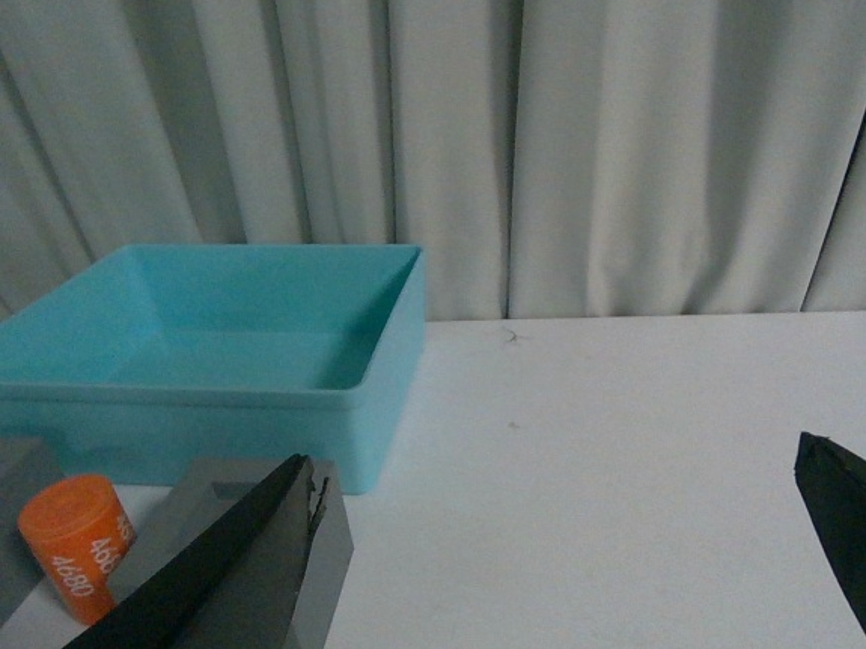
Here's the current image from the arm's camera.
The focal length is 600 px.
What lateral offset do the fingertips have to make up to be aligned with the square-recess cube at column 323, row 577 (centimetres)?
Left by 10.0 centimetres.
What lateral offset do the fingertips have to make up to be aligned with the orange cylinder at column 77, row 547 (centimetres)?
Left by 22.7 centimetres.
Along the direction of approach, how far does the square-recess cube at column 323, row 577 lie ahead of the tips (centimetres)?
14.8 centimetres.
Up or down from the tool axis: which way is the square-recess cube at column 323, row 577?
Down.
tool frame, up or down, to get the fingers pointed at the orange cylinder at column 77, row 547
Down.
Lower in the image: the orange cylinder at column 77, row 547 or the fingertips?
The orange cylinder at column 77, row 547.
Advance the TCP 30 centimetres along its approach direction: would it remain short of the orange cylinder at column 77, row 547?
No.
